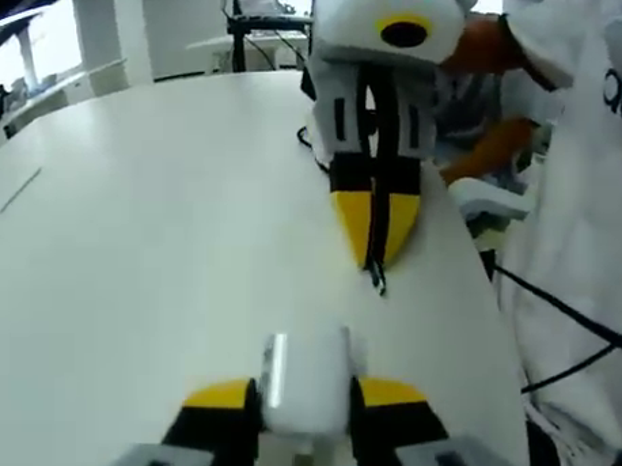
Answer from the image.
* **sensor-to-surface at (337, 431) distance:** 8.0 cm
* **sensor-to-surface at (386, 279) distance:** 17.2 cm
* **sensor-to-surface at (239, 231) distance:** 19.9 cm
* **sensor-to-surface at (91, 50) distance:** 261.2 cm
